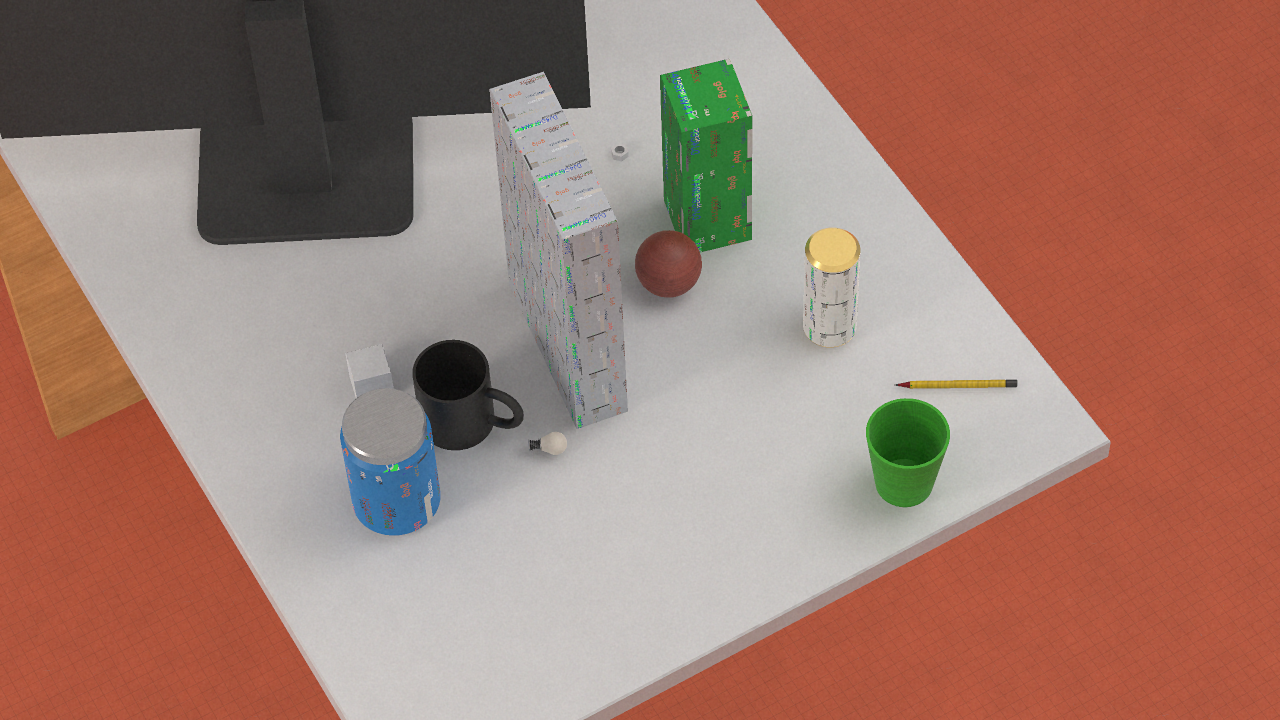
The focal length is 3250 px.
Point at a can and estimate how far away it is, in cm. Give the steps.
Position in the image: (831, 287)
Edge pixels: (804, 285), (858, 288)
Size in pixels = √((858 − 804)² + (288 − 285)²) = 54 px
Actual size ≈ 5.2 cm
Distance from the camera = focal length × actual size ÷ size in pixels = 3250 × 5.2 ÷ 54 = 313.0 cm
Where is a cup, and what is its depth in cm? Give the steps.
Position in the image: (906, 449)
Edge pixels: (908, 398), (908, 506)
Size in pixels = 506 − 398 = 108 px
Actual size ≈ 10.3 cm
Distance from the camera = focal length × actual size ÷ size in pixels = 3250 × 10.3 ÷ 108 = 310.0 cm
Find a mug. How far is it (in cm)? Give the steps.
Position in the image: (459, 395)
Edge pixels: (439, 342), (483, 439)
Size in pixels = √((483 − 439)² + (439 − 342)²) = 107 px
Actual size ≈ 10.4 cm
Distance from the camera = focal length × actual size ÷ size in pixels = 3250 × 10.4 ÷ 107 = 315.9 cm
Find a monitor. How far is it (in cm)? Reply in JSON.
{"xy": [282, 92], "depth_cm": 317.8}
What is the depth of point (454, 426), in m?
3.11
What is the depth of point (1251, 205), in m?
4.20
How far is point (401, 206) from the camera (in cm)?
329.8
